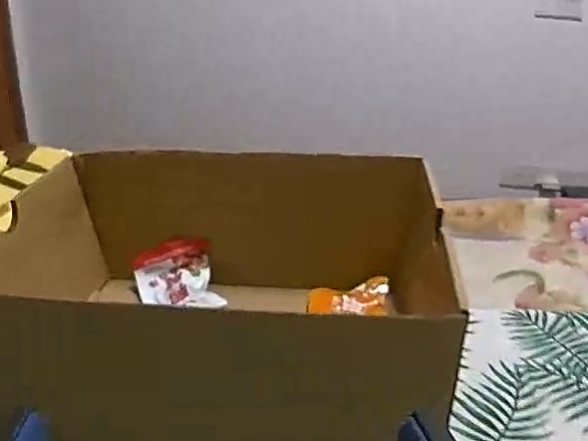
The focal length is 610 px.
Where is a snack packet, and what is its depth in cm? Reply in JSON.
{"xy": [173, 271], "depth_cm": 54.1}
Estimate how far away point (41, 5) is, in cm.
213.3
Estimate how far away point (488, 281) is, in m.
1.05
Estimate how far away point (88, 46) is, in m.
2.17
